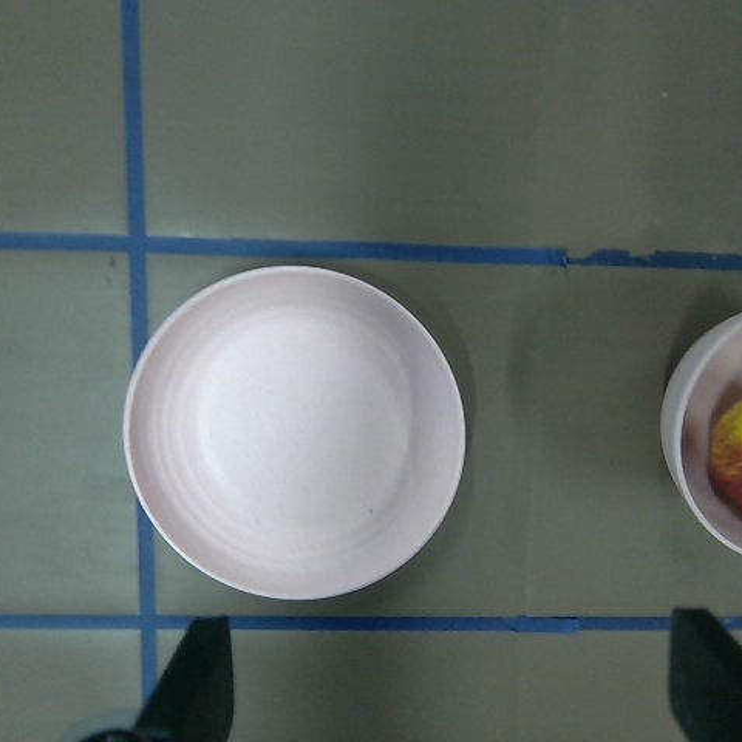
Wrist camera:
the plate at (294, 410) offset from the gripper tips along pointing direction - 28.6 centimeters
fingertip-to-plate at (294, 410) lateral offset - left by 7.1 centimeters
